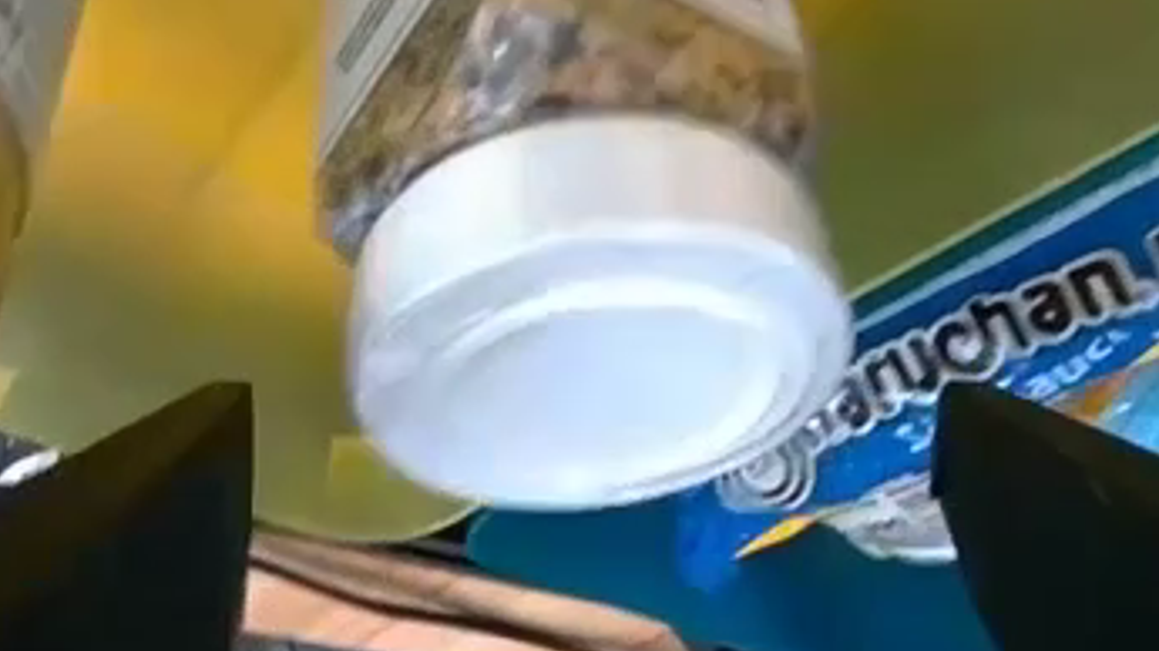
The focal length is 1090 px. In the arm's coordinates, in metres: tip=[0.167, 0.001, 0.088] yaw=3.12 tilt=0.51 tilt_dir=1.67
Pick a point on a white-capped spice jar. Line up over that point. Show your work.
White-capped spice jar: pixel (562, 125)
Spot straight below the gripper: (602, 414)
Error right in the image: about -0.004 m
Error up in the image: about 0.027 m
Image right, in the arm's axes = (cos(yaw), sin(yaw)) = (cos(3.12), sin(3.12)) = (-1.000, 0.022)
Image up, in the arm's axes = (-sin(yaw), cos(yaw)) = (-0.022, -1.000)
Move = error right * image right + error up * image up = -0.004 * (-1.000, 0.022) + 0.027 * (-0.022, -1.000) = (0.003, -0.027) m
New position = tip + move = (0.167, 0.001) + (0.003, -0.027) = (0.170, -0.026) m
Distance to move = sqrt(0.003^2 + (-0.027)^2) = 0.027 m
Lined up already (within 0.02 m)? 0.027 >= 0.02, so no
